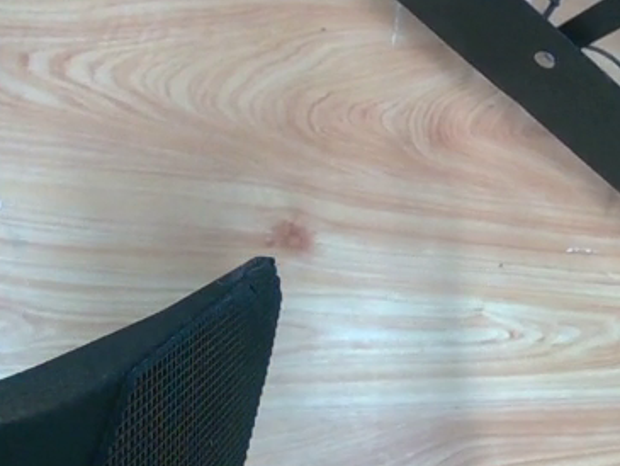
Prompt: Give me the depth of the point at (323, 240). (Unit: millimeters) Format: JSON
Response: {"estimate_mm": 284}

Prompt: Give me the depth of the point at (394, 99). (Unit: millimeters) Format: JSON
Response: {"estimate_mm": 301}

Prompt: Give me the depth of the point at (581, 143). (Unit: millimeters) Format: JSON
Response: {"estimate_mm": 292}

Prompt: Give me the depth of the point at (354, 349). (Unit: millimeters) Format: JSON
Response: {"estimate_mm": 281}

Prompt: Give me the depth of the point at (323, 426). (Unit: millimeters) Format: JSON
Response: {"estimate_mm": 274}

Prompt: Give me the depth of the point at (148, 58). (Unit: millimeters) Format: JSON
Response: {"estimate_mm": 276}

